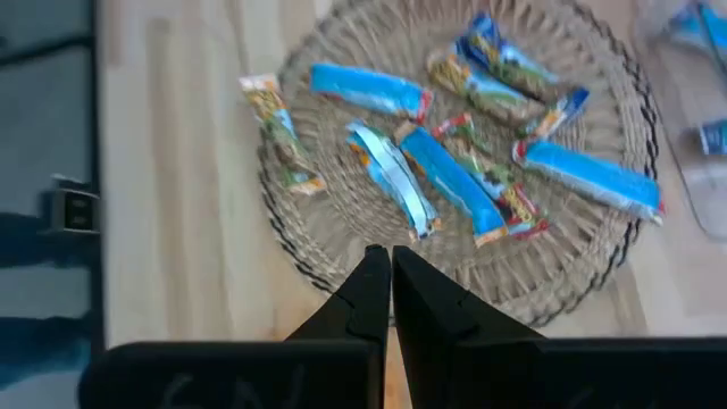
Q1. Give me the range from the camera to the bars at (456, 181). (in centimetres)
A1. 32 cm

Q2. From the bars at (456, 181), how far is the spot at pixel (461, 250), in centimetres?
A2. 6 cm

Q3. Looking at this photo, what's the depth of the spot at pixel (285, 199), in centimetres?
A3. 37 cm

Q4. Determine whether the spot at pixel (715, 34) is positioned farther from the camera than the spot at pixel (120, 331).
A4. no

